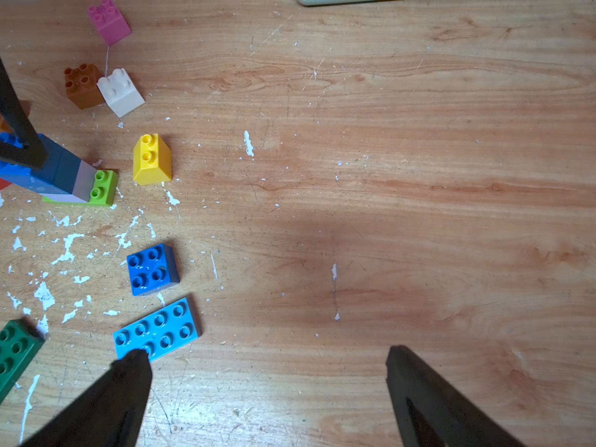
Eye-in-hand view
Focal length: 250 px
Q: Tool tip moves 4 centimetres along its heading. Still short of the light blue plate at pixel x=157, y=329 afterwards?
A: Yes
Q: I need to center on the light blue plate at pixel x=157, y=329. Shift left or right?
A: left
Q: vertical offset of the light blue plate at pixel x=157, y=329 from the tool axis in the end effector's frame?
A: Down by 7.7 centimetres
